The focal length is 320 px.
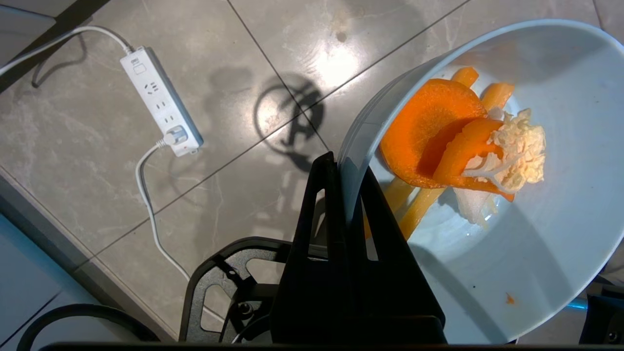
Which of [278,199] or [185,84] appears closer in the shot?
[185,84]

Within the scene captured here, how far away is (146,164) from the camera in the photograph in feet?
2.267

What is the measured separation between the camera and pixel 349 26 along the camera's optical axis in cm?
62.3

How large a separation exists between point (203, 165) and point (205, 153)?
0.030 m

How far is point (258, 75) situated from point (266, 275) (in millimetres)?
458

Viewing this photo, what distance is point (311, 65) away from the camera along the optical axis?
25.31 inches

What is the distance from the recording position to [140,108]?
2.144ft

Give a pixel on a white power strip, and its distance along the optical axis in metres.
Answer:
(161, 100), 0.621 metres

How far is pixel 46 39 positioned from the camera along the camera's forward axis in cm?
56.1

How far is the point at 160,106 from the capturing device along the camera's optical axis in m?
0.623

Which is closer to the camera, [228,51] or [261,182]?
[228,51]

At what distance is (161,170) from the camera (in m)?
0.697

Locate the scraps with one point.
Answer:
(463,141)

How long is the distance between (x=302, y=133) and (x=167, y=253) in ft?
1.437

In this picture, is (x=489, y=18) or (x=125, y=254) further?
(x=125, y=254)

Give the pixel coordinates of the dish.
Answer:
(536, 254)

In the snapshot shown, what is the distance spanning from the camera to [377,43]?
0.636 metres

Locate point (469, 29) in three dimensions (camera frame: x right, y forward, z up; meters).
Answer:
(0.317, 0.635, 0.305)

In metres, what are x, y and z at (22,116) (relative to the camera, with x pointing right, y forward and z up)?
(-0.605, 0.649, 0.132)

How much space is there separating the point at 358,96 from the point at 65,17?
1.806 ft
